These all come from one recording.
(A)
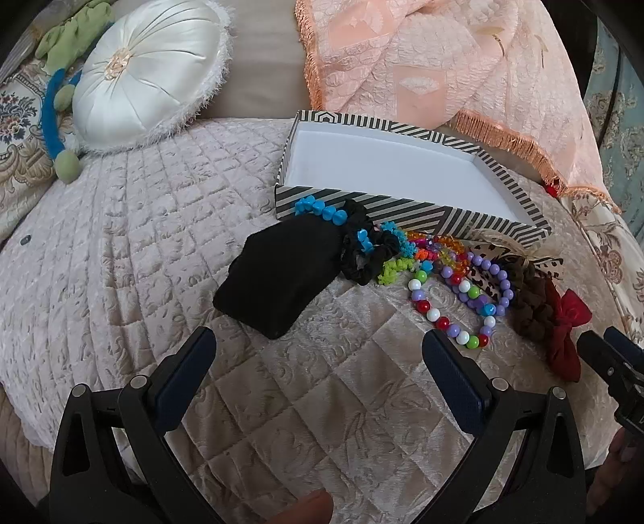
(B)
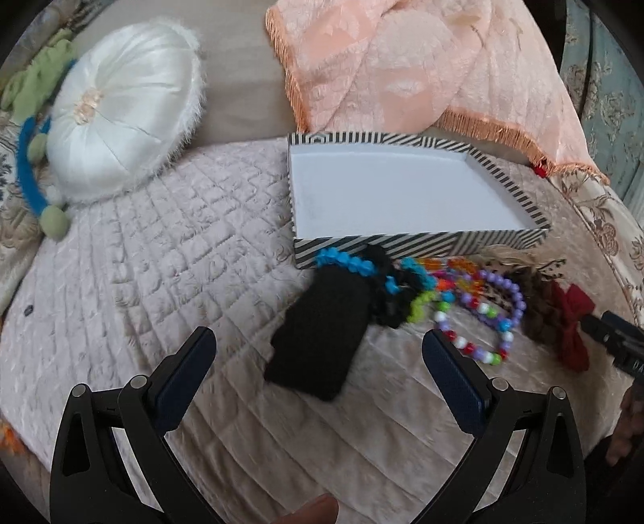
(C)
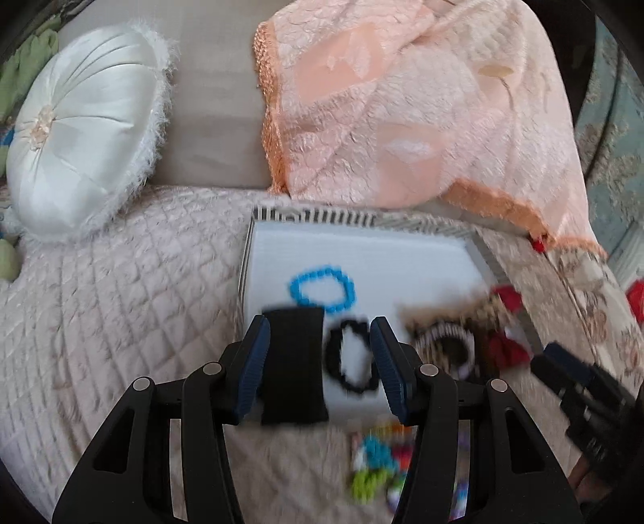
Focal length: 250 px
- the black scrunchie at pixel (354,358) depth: 20.4 cm
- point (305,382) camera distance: 14.7 cm
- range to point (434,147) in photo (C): 31.5 cm
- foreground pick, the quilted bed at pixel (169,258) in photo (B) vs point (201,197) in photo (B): the quilted bed at pixel (169,258) in photo (B)
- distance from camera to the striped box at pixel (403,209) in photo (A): 19.6 cm
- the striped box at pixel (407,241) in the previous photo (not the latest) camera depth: 19.9 cm
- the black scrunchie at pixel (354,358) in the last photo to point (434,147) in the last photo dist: 31.4 cm
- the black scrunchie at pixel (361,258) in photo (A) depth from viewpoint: 16.8 cm
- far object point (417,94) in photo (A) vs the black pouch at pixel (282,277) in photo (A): point (417,94) in photo (A)
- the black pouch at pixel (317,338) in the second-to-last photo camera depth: 13.6 cm
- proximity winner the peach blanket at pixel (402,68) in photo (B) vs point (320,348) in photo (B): point (320,348) in photo (B)
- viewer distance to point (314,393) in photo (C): 14.6 cm
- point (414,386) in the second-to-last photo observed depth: 14.6 cm
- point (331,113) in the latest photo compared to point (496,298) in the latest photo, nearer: point (496,298) in the latest photo
